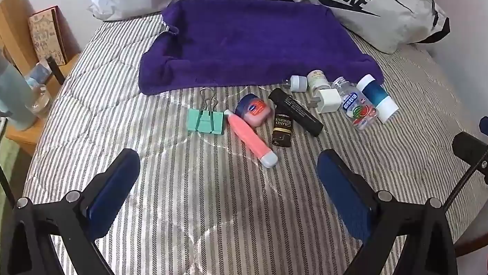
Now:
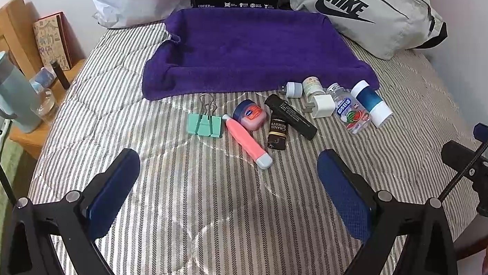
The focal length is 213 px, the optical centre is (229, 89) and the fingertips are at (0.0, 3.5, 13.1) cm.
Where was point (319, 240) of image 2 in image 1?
[327, 241]
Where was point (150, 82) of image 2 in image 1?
[147, 76]
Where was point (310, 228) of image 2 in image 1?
[318, 229]
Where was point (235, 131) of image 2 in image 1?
[238, 128]
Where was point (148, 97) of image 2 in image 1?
[145, 91]
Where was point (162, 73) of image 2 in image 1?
[160, 67]
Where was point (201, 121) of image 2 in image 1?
[201, 117]
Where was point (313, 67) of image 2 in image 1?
[317, 61]
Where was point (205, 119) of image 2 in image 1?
[205, 115]
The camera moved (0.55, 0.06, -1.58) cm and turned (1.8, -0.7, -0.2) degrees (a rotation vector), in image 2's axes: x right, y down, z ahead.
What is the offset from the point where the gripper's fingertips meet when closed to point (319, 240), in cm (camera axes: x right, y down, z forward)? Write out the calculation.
Same point in image 1: (327, 241)
Lens distortion: too large to triangulate
Depth by eye ~ 16.6 cm
Right of the camera ~ 9.5 cm
Down from the camera ~ 15.8 cm
From the fingertips = (right, down, depth) - fingertips = (9.5, 15.8, 16.6) - (0.0, 3.5, 13.1) = (9.5, 12.3, 3.5) cm
Would closing now pinch that exact spot? no
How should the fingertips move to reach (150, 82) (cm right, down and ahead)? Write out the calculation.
Same point in image 1: (147, 76)
Lens distortion: small
Without the rotation = (147, 76) rotated by (-1.8, 0.7, 0.2) degrees = (150, 82)
Parallax in x = 150 - 150 = 0 px, too small to triangulate
Depth by eye ~ 28.3 cm
Right of the camera ~ -11.0 cm
Down from the camera ~ -1.0 cm
From the fingertips = (right, down, depth) - fingertips = (-11.0, -1.0, 28.3) - (0.0, 3.5, 13.1) = (-11.0, -4.5, 15.2) cm
Would closing now pinch that exact spot? no
